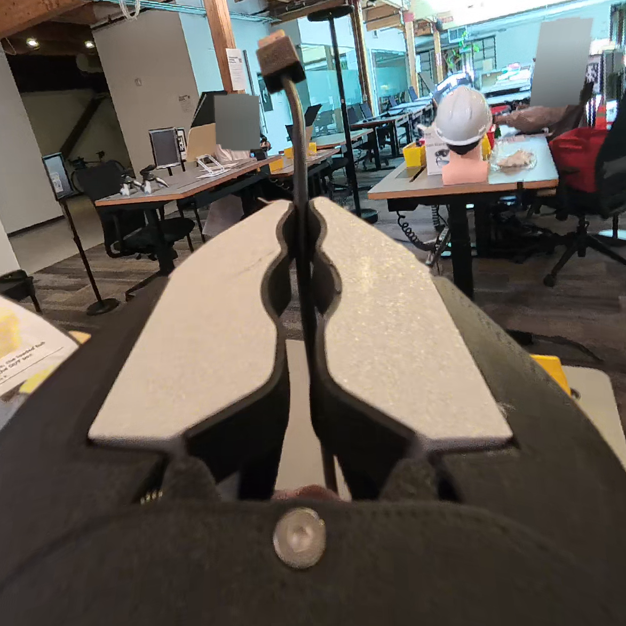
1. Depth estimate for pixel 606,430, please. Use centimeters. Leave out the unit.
67
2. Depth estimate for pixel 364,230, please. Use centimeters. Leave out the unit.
11
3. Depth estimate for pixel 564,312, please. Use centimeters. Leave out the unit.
222
